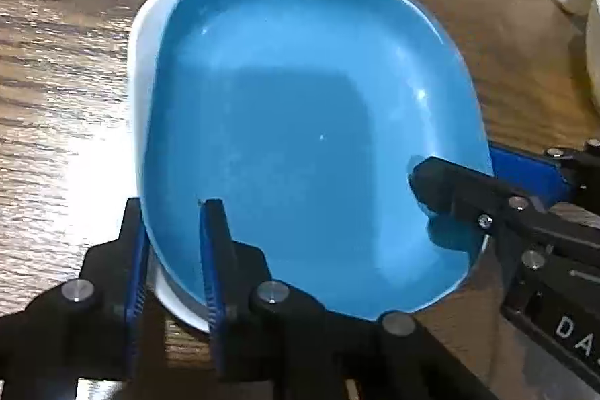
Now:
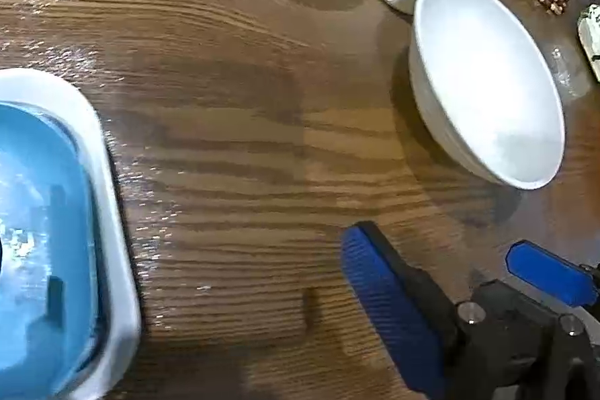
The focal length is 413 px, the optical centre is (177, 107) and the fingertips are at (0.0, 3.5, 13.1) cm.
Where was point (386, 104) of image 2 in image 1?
[567, 75]
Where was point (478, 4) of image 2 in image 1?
out of view
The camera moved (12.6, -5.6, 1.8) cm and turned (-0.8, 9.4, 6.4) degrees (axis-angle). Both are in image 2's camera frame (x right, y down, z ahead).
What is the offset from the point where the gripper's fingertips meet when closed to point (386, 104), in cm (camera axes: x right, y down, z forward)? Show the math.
In image 1: (567, 75)
Lens distortion: too large to triangulate
Estimated depth ≈ 23.5 cm
Right of the camera ≈ 13.1 cm
Down from the camera ≈ -0.2 cm
From the fingertips = (right, down, depth) - fingertips = (13.1, -0.2, 23.5) - (0.0, 3.5, 13.1) = (13.1, -3.7, 10.4) cm
Is that point where the fingertips would close? no
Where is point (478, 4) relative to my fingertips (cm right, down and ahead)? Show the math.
In image 1: out of view, so can't triangulate
Estimated depth ≈ 22.4 cm
Right of the camera ≈ 20.9 cm
Down from the camera ≈ -7.2 cm
From the fingertips = (right, down, depth) - fingertips = (20.9, -7.2, 22.4) - (0.0, 3.5, 13.1) = (20.9, -10.7, 9.3) cm
Is that point where the fingertips would close? no
